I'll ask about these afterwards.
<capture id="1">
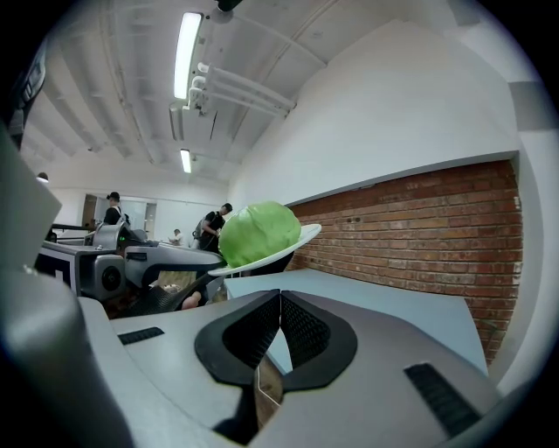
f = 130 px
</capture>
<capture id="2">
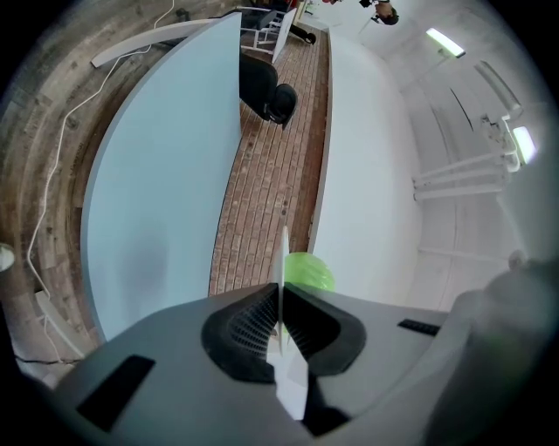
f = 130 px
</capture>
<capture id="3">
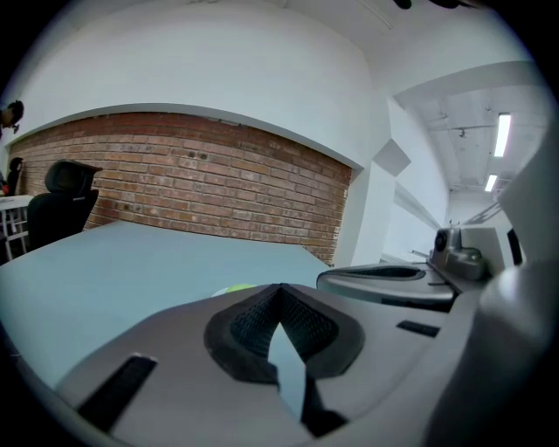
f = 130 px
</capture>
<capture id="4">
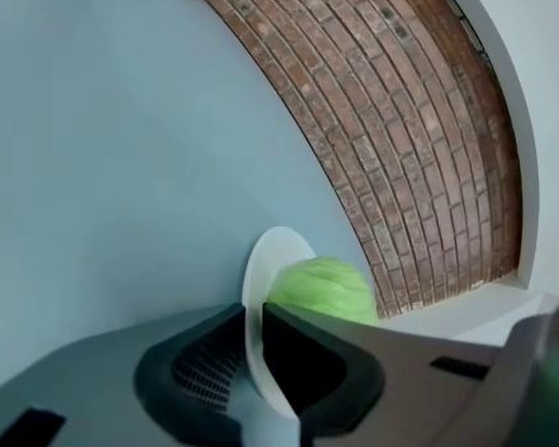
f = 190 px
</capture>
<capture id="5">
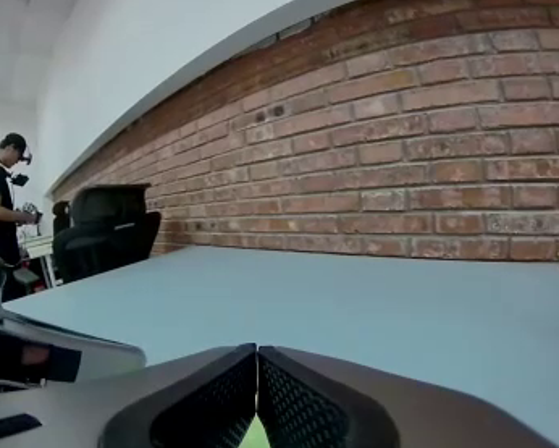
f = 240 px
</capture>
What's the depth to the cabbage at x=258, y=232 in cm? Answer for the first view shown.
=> 12.0
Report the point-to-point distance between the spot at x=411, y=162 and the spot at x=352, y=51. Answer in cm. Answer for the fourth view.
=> 38.0
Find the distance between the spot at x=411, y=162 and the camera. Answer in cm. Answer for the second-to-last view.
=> 53.3
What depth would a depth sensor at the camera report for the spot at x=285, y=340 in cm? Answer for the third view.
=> 19.3
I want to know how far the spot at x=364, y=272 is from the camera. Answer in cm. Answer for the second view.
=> 95.7
